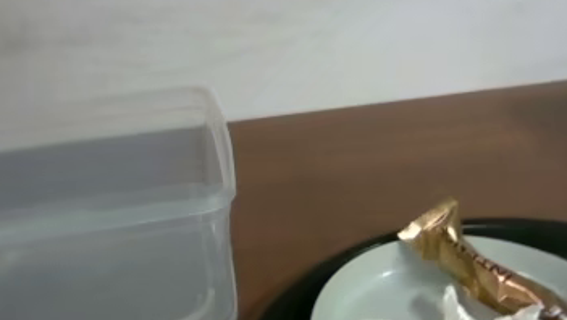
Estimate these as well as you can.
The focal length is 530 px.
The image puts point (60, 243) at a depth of 26.7 cm.
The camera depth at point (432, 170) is 50.6 cm.
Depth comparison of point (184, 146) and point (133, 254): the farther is point (184, 146).
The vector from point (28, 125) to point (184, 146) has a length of 25.1 cm.
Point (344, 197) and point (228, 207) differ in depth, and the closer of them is point (228, 207).
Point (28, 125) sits 59.1 cm from the camera.
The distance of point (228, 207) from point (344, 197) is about 21.0 cm.
